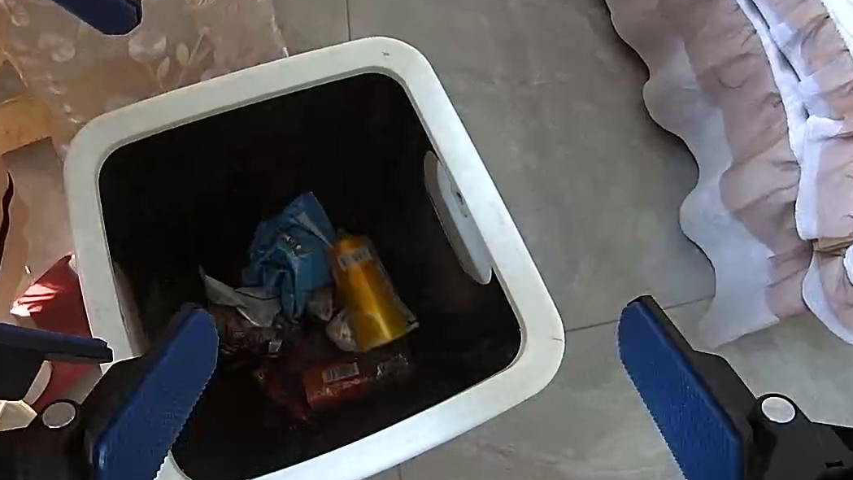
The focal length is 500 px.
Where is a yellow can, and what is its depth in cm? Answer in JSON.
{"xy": [367, 292], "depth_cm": 39.5}
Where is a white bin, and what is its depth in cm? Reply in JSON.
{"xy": [495, 210], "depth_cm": 24.6}
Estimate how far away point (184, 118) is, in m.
0.236
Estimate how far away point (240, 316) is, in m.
0.406
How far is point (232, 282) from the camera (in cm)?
42.9
